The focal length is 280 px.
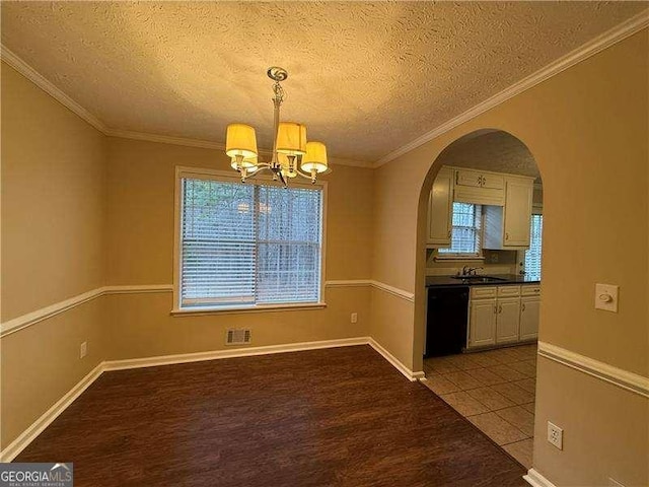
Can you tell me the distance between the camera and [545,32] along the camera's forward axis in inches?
55.6

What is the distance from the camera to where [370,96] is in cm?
209

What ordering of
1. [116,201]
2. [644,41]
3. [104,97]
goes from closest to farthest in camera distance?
[644,41] < [104,97] < [116,201]

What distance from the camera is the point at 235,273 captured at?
3.41 meters

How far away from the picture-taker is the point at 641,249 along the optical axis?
50.6 inches

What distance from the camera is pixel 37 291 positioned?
196 cm

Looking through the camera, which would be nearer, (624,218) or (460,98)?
(624,218)

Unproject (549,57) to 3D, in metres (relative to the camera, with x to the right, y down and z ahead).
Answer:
(1.26, -1.04, 1.59)

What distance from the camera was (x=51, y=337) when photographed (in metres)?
2.13

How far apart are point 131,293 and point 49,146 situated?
159 centimetres

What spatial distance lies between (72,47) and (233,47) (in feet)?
3.07

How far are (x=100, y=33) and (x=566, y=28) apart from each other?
236cm

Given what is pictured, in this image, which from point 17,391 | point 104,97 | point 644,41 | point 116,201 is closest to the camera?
point 644,41

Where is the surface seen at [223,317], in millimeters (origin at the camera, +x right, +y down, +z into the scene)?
(-1181, 861, 3332)

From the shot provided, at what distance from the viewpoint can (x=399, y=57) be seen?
1.62 m

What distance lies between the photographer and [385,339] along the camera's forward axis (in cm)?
351

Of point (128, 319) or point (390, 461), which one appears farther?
point (128, 319)

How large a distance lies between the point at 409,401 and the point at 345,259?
5.94 ft

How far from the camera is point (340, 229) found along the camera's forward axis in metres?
3.77

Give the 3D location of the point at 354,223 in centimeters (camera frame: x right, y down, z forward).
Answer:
(40, -27, 383)

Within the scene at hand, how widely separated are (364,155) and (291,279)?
181cm

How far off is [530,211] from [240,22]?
15.2 feet

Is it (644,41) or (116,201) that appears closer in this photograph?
(644,41)
